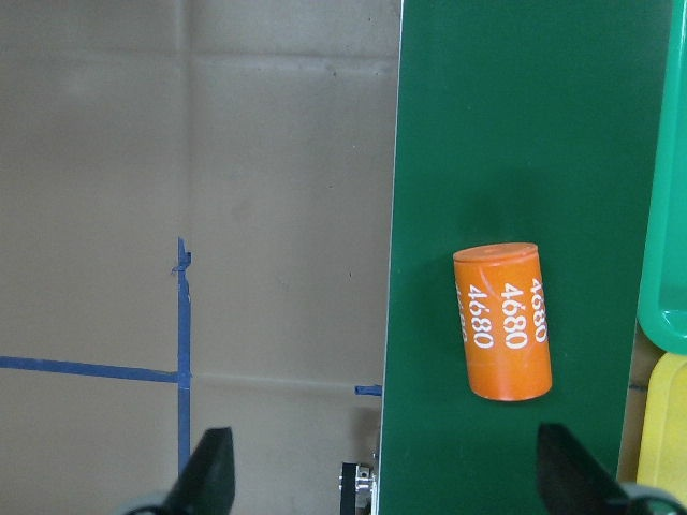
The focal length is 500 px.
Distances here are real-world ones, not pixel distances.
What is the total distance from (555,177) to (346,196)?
14.8 centimetres

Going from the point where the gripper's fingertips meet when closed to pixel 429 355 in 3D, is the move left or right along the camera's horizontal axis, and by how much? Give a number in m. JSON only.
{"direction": "right", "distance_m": 0.039}

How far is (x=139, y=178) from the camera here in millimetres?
382

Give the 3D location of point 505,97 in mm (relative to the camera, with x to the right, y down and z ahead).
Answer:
(89, -90, 284)

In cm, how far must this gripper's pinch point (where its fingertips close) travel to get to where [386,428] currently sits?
16.5

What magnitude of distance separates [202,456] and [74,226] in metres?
0.328

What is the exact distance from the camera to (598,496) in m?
0.110

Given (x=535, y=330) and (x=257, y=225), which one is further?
(x=257, y=225)

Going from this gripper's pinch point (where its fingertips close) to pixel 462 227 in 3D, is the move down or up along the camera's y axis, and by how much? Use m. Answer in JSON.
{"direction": "up", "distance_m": 0.076}

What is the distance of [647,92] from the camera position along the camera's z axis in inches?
10.93

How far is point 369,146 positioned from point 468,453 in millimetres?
221

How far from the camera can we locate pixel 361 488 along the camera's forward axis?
13.88 inches

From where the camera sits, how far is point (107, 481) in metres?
0.419

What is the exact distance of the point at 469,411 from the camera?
0.311 m

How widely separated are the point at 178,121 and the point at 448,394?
275 mm

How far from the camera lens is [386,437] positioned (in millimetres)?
317

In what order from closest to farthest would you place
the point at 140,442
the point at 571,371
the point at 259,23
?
the point at 571,371
the point at 259,23
the point at 140,442

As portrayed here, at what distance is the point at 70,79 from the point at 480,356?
14.08 inches

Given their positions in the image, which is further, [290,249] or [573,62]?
[290,249]

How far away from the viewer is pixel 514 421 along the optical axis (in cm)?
31.0

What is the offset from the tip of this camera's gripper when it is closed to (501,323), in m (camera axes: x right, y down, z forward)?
(0.074, -0.021, 0.116)

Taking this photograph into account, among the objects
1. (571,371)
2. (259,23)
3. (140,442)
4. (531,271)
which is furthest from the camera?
(140,442)

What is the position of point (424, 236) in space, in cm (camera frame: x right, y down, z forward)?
(4.5, -1.1, 29.8)

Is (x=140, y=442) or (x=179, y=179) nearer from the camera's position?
(x=179, y=179)

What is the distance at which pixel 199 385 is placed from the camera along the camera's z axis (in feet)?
1.317

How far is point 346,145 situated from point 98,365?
0.269 metres

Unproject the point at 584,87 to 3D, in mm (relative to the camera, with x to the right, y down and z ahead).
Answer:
(133, -94, 280)
